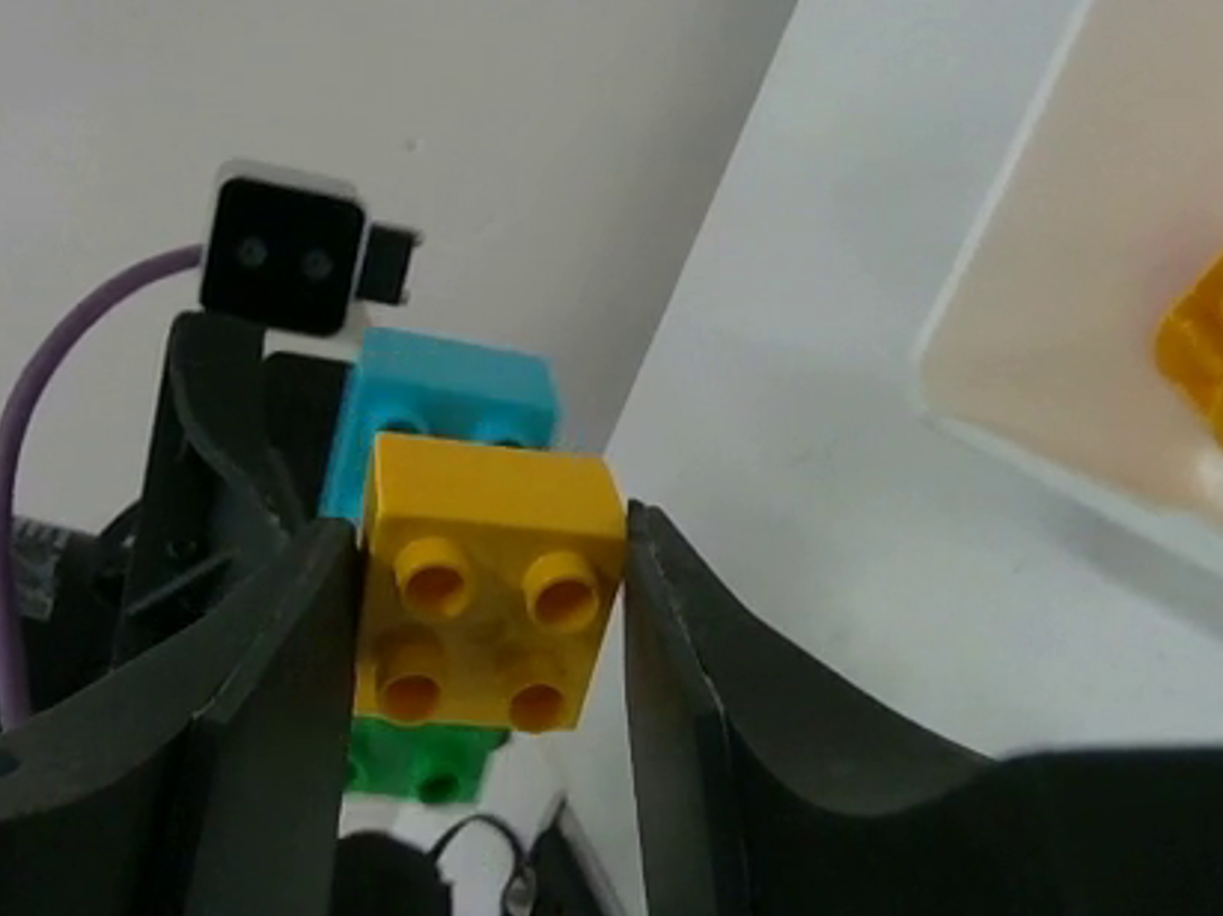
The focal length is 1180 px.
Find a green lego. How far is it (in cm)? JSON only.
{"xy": [415, 762], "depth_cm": 18.3}
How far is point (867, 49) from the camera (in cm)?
58.0
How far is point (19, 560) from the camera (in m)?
0.326
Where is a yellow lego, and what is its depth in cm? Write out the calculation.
Position in the image: (492, 569)
Edge pixels: (484, 725), (499, 446)
Size in the image = √((499 - 484)² + (725 - 446)²) = 279 px
Actual size ≈ 3.5 cm
Depth = focal length · actual size / size in the image = 1180 · 3.5 / 279 = 14.8 cm
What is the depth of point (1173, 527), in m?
0.208
